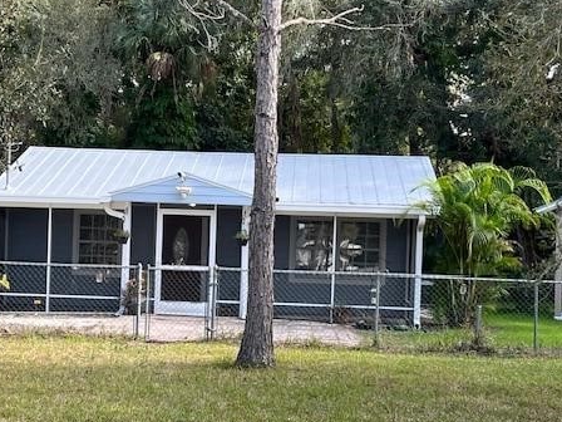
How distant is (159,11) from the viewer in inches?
916

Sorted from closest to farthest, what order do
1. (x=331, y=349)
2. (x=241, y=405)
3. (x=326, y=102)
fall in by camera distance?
(x=241, y=405) < (x=331, y=349) < (x=326, y=102)

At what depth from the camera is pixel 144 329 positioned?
1323 centimetres

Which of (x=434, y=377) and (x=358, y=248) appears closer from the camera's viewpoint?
(x=434, y=377)

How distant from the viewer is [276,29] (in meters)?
10.5

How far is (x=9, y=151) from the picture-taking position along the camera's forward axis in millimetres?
16438

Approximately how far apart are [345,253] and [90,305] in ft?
17.1

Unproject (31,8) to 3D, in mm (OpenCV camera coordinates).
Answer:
(-6497, -5287, 21783)

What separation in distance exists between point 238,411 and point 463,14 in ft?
59.4

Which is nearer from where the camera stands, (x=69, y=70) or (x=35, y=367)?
(x=35, y=367)

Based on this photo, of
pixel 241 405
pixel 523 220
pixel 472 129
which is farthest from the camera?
pixel 472 129

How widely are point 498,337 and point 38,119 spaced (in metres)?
12.2

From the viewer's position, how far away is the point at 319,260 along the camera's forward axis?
1720 cm

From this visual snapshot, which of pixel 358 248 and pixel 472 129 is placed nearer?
pixel 358 248

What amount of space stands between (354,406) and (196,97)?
61.6 ft

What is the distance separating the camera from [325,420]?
717 cm

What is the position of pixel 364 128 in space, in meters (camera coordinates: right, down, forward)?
(2.38, -2.35, 24.21)

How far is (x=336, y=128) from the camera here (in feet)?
93.7

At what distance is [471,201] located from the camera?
52.0 feet

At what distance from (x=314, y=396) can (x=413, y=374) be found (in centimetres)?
203

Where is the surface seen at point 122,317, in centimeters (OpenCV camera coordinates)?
(-296, 198, 1553)

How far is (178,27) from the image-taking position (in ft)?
76.1

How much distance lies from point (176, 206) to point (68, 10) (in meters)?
10.9
